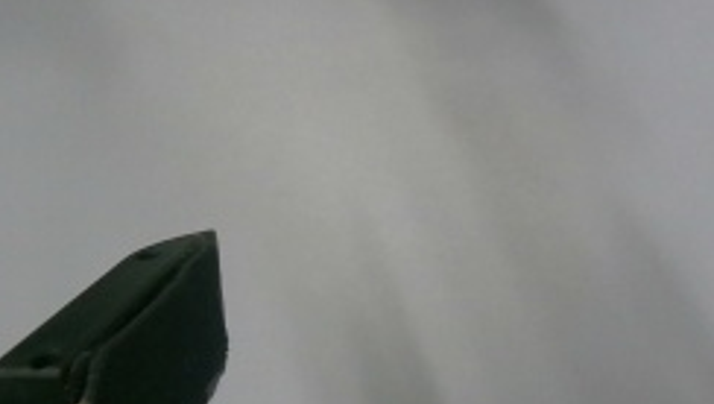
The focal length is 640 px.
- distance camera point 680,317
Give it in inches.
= 7.9
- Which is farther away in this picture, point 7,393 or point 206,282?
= point 206,282
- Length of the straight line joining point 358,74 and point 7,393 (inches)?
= 8.4
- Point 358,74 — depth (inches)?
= 10.3
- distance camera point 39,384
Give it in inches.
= 2.5
